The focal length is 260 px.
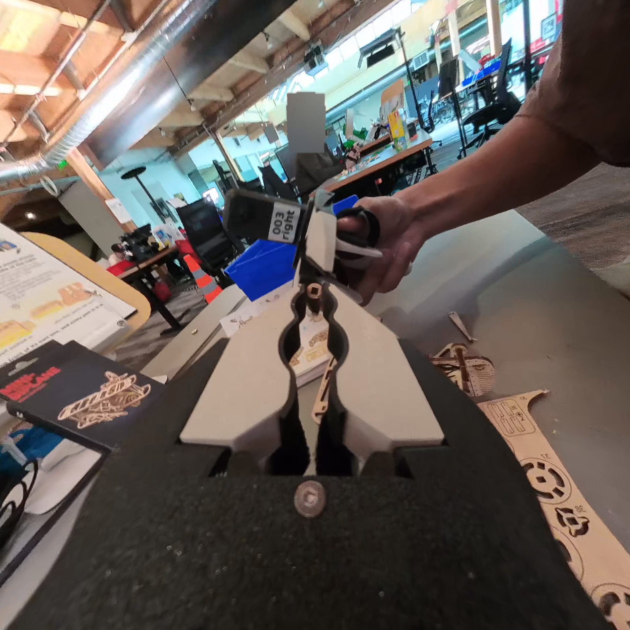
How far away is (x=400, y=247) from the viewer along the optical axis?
0.267 metres

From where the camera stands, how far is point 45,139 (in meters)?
4.201

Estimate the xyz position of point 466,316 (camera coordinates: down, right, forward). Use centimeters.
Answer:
(0.2, 16.3, 28.5)

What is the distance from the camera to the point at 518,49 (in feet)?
12.522

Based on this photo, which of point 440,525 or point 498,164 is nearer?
point 440,525

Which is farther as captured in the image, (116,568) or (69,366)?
(69,366)

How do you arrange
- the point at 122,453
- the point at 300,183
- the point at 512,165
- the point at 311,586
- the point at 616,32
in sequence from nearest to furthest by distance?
the point at 311,586
the point at 122,453
the point at 616,32
the point at 512,165
the point at 300,183

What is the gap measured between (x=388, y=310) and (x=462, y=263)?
5.04 inches

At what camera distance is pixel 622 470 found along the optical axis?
141mm

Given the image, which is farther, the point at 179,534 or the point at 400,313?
the point at 400,313

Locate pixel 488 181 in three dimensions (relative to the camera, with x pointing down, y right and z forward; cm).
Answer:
(-14.7, 19.1, 29.2)

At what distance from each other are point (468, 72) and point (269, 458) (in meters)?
6.164

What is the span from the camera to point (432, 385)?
78 millimetres

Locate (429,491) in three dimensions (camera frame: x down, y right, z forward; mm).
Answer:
(34, 22, 51)

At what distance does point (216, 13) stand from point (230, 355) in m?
5.039

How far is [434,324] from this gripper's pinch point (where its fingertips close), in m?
0.197

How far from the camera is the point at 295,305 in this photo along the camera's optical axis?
116 mm

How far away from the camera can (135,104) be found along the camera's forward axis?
405.5cm

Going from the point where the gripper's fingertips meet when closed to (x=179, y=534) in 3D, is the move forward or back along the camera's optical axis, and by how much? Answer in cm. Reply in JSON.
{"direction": "back", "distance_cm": 10.8}

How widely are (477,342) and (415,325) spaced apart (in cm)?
7.0

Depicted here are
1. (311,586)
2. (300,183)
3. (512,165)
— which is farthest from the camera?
(300,183)

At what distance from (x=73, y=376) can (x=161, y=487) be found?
0.373 m

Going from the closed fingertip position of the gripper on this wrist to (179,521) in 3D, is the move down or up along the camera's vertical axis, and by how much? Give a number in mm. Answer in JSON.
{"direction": "down", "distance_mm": 51}

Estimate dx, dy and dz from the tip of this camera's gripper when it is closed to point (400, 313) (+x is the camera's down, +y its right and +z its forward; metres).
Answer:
(0.013, 0.110, 0.189)

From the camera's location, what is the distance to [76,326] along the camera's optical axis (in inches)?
15.11

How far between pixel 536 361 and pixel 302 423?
0.684 ft

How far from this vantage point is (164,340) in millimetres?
2949
